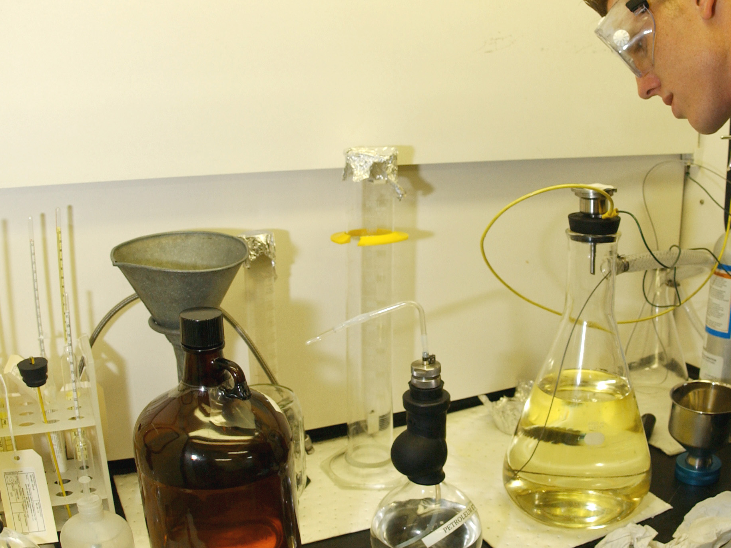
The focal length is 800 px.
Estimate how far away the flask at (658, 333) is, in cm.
148.4
